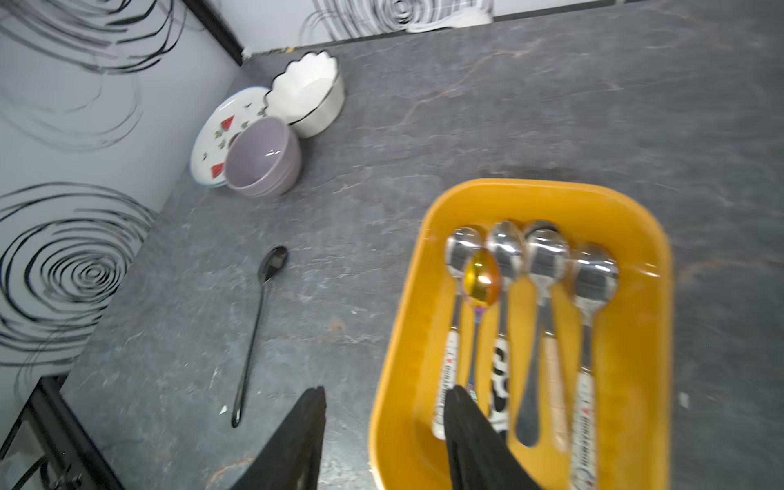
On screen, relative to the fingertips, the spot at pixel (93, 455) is lower.
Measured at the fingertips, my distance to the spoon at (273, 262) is 12.9 inches.
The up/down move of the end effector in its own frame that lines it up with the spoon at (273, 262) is 4.1 inches down.
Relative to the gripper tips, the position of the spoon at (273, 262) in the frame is higher.
